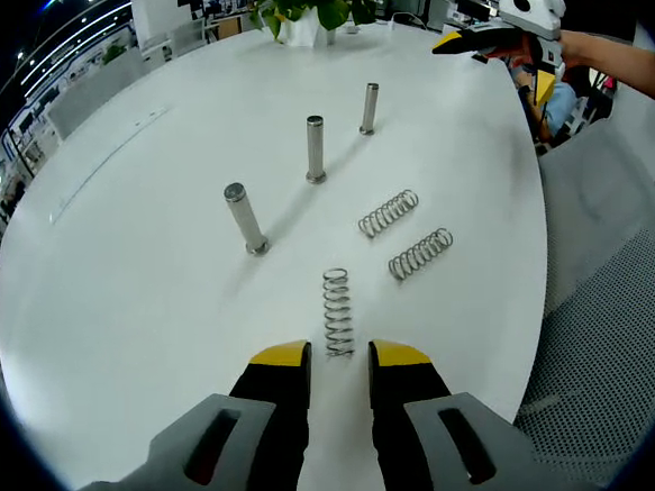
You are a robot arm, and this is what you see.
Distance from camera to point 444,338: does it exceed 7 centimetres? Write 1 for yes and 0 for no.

1

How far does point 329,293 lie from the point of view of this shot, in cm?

14.9 centimetres

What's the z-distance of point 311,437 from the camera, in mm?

103 millimetres

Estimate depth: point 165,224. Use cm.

17.5 centimetres

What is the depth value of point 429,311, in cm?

14.2 centimetres

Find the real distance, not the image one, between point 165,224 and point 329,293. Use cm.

15.5 centimetres

